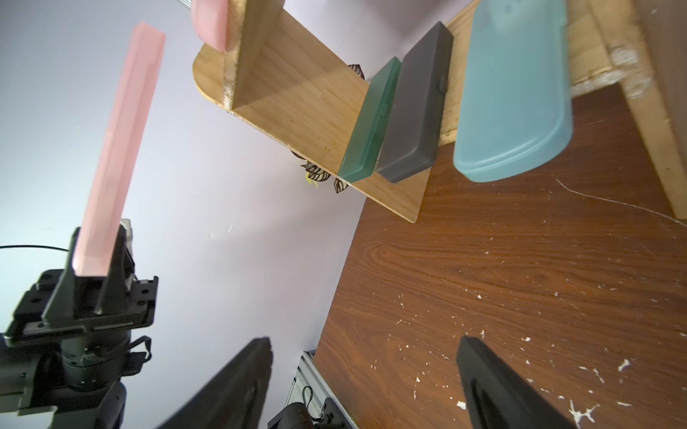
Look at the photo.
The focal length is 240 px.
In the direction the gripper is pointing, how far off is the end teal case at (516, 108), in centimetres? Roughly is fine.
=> 12 cm.
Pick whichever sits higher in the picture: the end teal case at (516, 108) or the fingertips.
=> The end teal case at (516, 108).
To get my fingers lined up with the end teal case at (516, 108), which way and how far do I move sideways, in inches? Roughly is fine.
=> 4 in to the right.
